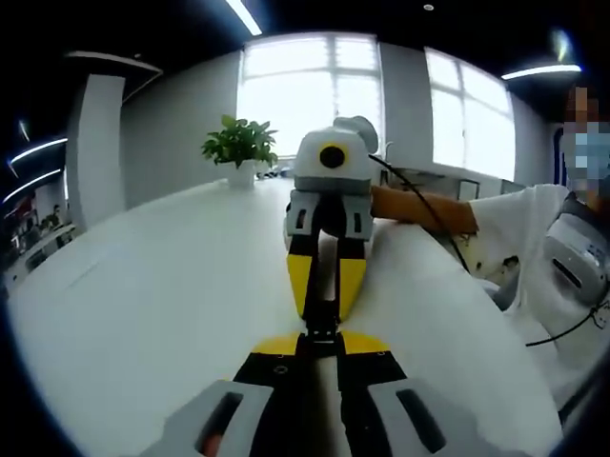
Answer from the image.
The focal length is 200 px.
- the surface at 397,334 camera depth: 0.128 m
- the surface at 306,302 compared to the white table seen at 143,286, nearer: the surface at 306,302
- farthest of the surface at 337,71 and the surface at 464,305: the surface at 337,71
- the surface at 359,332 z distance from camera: 0.134 m
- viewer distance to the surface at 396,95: 1.733 m
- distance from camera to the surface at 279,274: 0.210 m
